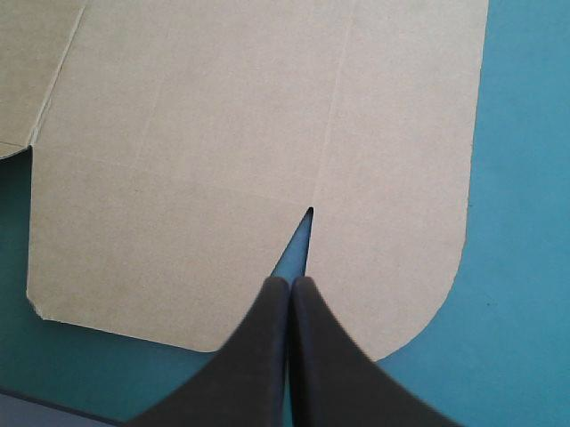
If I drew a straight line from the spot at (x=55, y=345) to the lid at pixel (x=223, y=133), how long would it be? 16.4 cm
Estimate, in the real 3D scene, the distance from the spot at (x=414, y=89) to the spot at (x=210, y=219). 17.1 cm
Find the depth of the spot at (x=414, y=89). 31.7 cm
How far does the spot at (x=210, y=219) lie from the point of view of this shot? 28.3 cm
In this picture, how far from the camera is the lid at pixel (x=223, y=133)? 29.9 cm
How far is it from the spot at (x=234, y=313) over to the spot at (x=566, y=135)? 26.2 cm
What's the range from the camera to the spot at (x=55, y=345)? 26.0 cm
